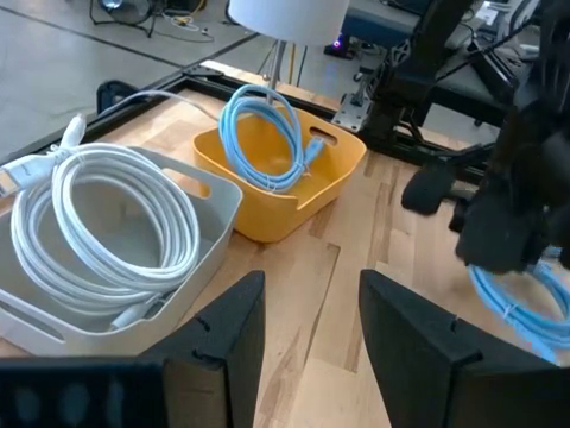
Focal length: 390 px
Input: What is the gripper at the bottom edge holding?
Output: Nothing, its jaws are empty
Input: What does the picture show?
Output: Coiled white and light blue cables, some in a grey bin and a yellow-orange bin, sit on a wooden tabletop with robot grippers nearby.
Input: What's the depth of the spot at pixel column 442, row 177 in this frame? Answer in inches.
Output: 15.7 in.
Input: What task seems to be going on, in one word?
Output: Sorting
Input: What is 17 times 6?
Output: 17 times 6 is 102.
Input: I'm trying to tell which is farther from the camera, the light blue coil at column 266, row 131 or the white coil at column 121, row 226.
Output: The light blue coil.
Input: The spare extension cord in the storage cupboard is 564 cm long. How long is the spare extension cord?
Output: The spare extension cord is 564 cm long.
